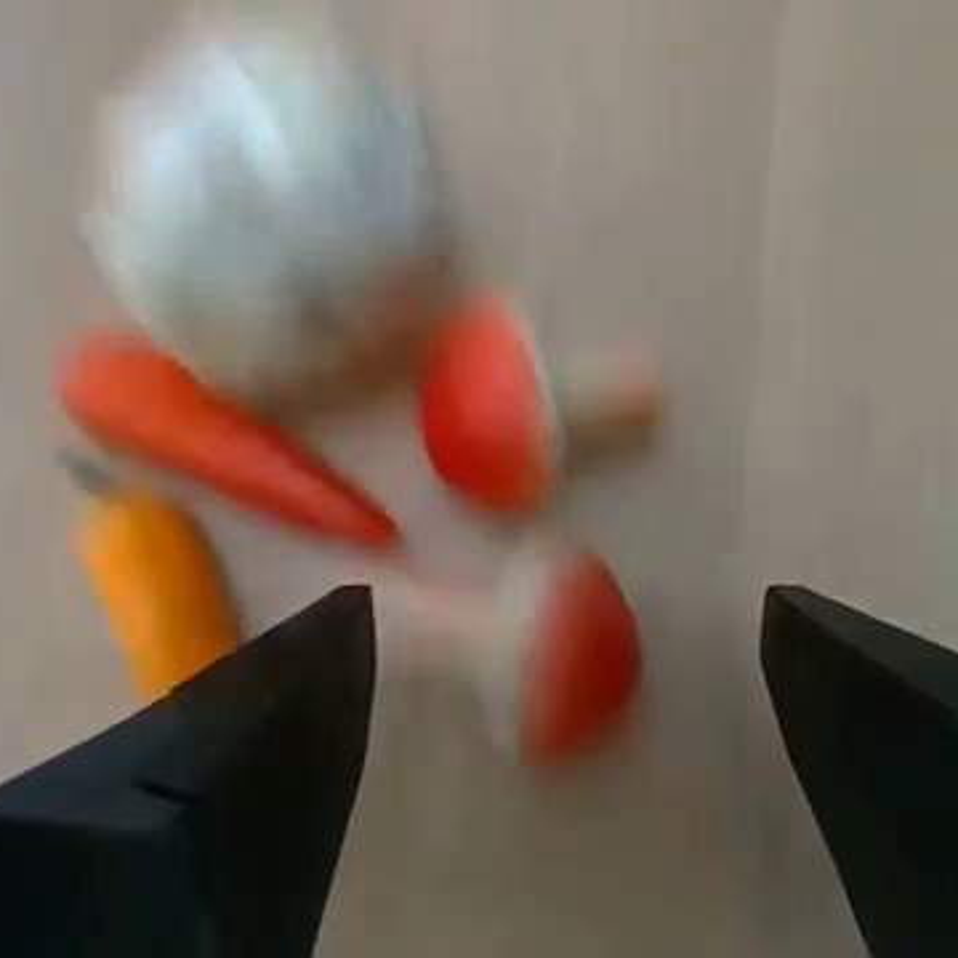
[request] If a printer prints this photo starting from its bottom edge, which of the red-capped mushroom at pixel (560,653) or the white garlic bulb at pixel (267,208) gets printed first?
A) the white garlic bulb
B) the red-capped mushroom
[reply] B)
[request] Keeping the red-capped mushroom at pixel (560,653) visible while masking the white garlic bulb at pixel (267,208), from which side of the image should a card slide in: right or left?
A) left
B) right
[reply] A)
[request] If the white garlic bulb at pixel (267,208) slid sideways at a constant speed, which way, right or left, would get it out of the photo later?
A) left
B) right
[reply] B)
